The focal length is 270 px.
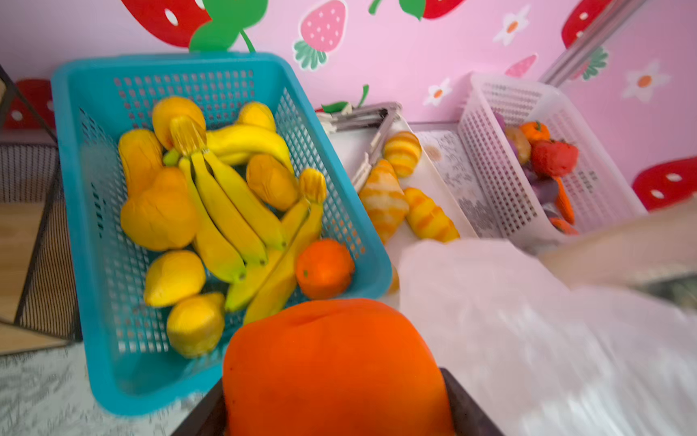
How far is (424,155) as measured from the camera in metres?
0.54

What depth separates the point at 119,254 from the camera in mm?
251

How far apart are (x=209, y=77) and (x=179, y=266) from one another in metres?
0.24

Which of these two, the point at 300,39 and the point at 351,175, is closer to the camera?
the point at 300,39

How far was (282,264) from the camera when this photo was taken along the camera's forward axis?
0.32 m

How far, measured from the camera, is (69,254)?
0.853 ft

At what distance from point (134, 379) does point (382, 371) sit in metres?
0.23

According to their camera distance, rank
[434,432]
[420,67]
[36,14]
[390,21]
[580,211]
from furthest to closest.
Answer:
[580,211], [420,67], [390,21], [36,14], [434,432]

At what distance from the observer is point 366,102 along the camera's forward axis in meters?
0.53

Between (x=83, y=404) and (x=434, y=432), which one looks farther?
(x=83, y=404)

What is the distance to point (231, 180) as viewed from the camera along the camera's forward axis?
35.8 cm

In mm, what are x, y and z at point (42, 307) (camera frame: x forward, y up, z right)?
(216, -70, -259)

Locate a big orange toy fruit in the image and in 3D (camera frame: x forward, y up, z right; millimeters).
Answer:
(330, 351), at (82, -38, -6)

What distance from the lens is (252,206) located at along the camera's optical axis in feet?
1.14

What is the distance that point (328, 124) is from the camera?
1.567ft

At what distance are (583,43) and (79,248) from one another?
85.2 centimetres

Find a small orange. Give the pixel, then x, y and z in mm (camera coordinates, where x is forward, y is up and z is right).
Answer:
(324, 268), at (295, -52, -27)

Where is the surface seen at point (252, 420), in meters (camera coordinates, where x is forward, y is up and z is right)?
(0.071, -0.051, -0.026)

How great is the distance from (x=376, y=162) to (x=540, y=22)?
0.39m
